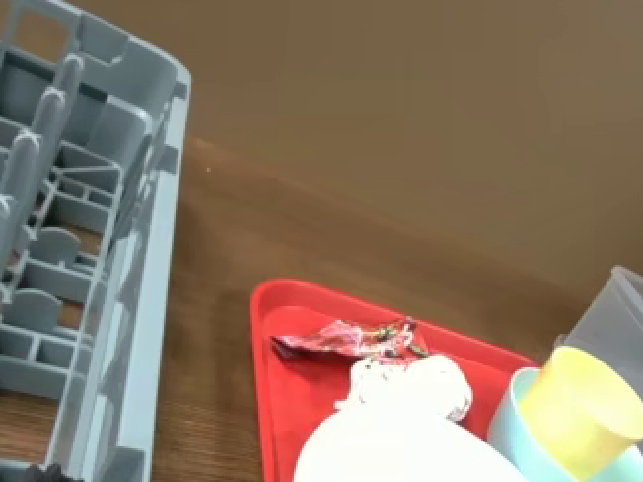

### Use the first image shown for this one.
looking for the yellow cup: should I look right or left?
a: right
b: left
a: right

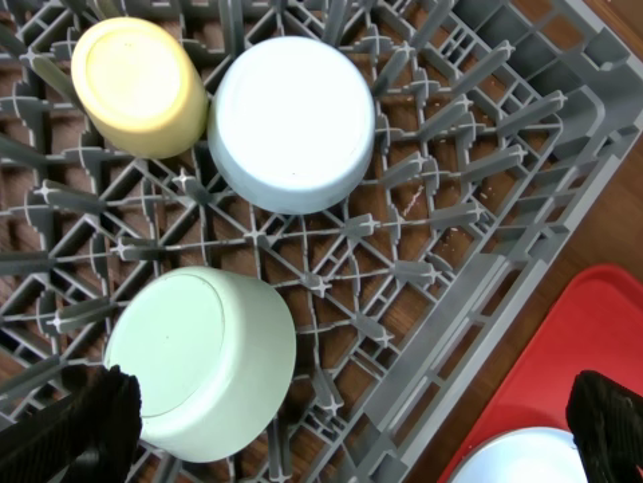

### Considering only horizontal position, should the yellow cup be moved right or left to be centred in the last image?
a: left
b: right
b: right

